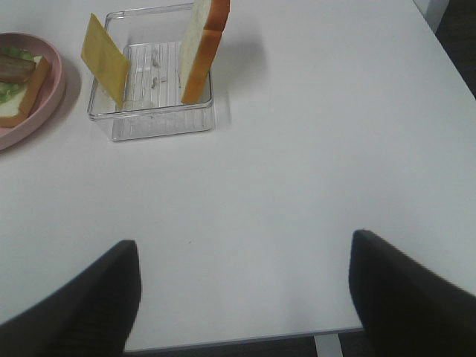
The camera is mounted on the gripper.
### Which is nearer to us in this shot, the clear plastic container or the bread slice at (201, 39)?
The bread slice

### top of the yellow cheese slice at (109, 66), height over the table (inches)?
2.9 inches

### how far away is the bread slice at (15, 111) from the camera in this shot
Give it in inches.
17.1 inches

